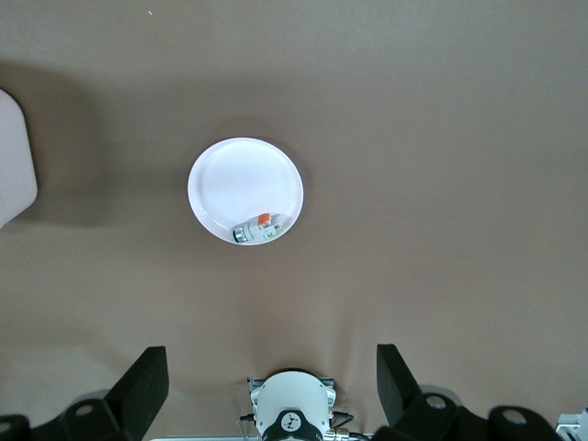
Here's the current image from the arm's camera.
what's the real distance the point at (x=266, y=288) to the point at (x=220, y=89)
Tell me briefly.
About 35 centimetres, straight-line.
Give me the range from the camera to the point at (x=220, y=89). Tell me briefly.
52 centimetres or so.
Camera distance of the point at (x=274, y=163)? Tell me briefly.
Around 56 centimetres.
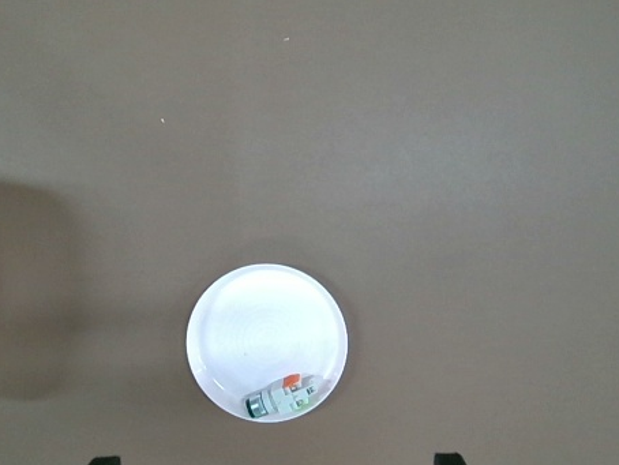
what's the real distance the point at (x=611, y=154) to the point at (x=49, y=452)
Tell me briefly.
About 75 centimetres, straight-line.
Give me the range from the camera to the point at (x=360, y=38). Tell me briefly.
61 centimetres or so.
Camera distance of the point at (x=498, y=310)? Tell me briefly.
Around 60 centimetres.
